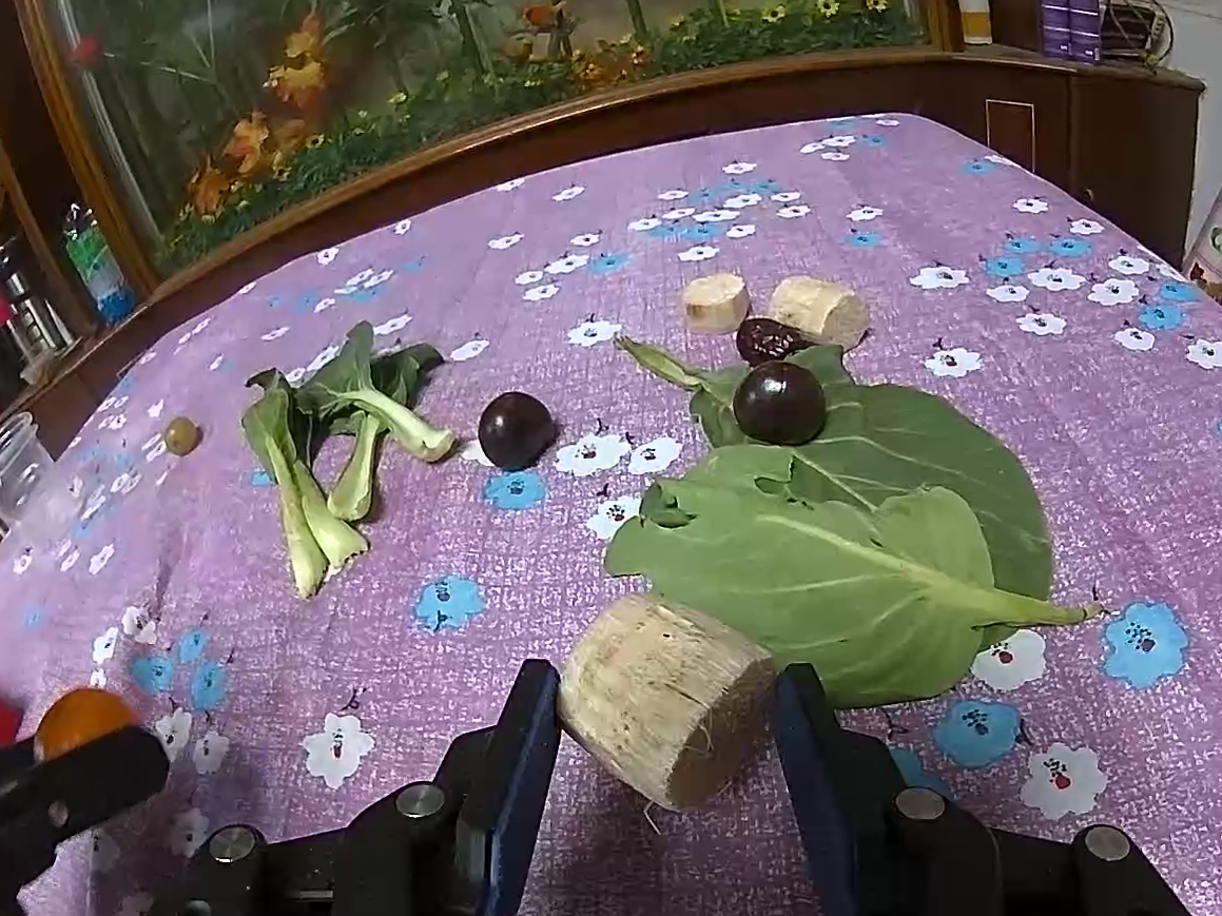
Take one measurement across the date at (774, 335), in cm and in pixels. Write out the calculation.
Physical size: about 2.5 cm
Opposite edges: (736, 344), (800, 330)
Apparent size = sqrt((800 - 736)^2 + (344 - 330)^2) = 66 px
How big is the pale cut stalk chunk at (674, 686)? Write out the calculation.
Physical size: about 3.3 cm
Opposite edges: (615, 776), (718, 621)
Apparent size = sqrt((718 - 615)^2 + (776 - 621)^2) = 186 px
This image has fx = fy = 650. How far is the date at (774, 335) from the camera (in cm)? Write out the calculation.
Distance from the camera = focal length * physical size / apparent size = 650 * 2.5 / 66 = 24.6 cm
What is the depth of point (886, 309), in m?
0.26
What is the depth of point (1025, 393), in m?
0.20
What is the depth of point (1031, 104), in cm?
92.5
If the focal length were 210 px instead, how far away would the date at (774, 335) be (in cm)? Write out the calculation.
Distance from the camera = focal length * physical size / apparent size = 210 * 2.5 / 66 = 8.0 cm
